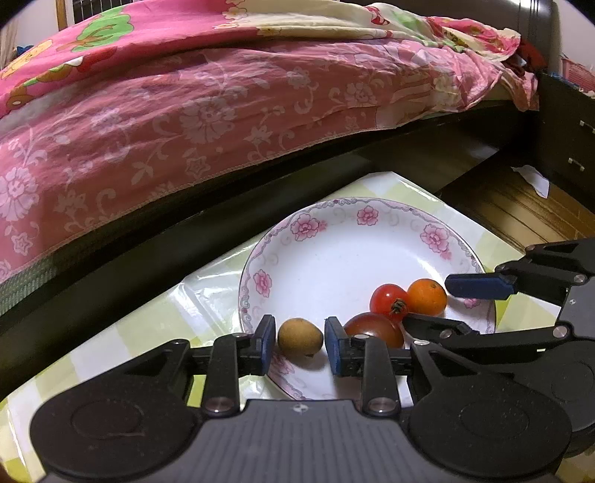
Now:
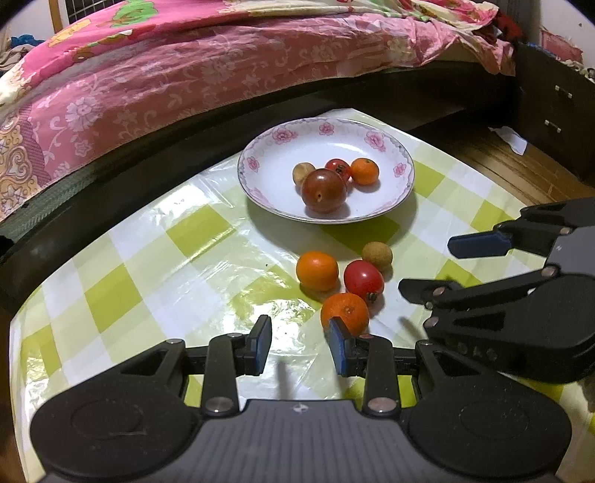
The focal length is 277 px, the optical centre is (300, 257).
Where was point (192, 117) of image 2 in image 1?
[171, 195]
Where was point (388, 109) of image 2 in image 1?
[428, 165]
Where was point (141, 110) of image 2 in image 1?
[92, 191]
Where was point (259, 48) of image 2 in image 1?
[272, 85]
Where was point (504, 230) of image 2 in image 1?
moved
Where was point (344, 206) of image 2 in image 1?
hidden
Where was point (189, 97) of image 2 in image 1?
[164, 166]
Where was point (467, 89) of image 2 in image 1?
[499, 131]
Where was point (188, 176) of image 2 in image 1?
[170, 280]
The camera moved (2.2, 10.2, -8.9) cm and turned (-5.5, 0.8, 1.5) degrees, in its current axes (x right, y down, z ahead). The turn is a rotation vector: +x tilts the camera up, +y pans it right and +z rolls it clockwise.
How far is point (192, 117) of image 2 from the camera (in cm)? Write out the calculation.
Same point in image 1: (171, 195)
Lens distortion: too large to triangulate
Depth ≈ 28.3 cm
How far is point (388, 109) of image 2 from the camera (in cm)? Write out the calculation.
Same point in image 1: (428, 165)
Lens distortion: too large to triangulate
Depth ≈ 46.8 cm
